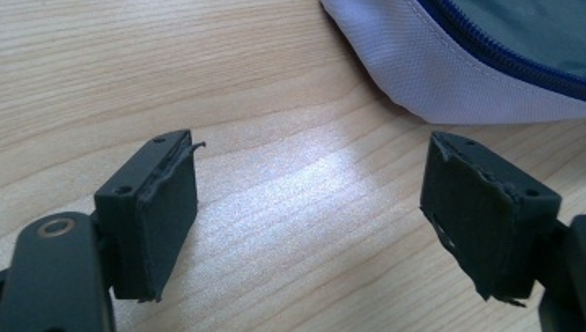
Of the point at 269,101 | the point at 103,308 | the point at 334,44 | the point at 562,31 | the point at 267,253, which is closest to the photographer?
the point at 103,308

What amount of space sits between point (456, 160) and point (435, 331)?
63mm

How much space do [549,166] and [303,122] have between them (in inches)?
4.46

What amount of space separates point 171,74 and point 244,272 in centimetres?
7.9

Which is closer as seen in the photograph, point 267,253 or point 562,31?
point 267,253

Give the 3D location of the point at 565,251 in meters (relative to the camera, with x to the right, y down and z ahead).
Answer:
(0.047, 0.015, 0.061)

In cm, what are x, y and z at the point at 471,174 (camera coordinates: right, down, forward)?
(3.7, 0.2, 7.4)

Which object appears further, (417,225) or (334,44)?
(334,44)

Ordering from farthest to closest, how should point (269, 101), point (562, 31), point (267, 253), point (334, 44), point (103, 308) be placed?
point (562, 31) > point (334, 44) > point (269, 101) > point (267, 253) > point (103, 308)

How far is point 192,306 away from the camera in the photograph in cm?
9.9

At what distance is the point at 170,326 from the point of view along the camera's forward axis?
0.314 ft

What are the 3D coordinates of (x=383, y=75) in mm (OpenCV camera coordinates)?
(36, -36, 140)

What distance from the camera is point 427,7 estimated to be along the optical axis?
120mm

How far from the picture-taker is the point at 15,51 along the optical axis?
0.123m

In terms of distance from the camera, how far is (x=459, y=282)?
122 mm

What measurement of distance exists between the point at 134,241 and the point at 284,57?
0.355 feet

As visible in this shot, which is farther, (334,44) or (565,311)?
(334,44)

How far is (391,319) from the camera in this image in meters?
0.110

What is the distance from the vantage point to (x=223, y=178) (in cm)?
11.9

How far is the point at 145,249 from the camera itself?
0.216 ft

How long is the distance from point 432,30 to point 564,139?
101 millimetres

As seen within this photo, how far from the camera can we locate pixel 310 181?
4.96 inches

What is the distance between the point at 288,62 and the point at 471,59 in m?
0.070
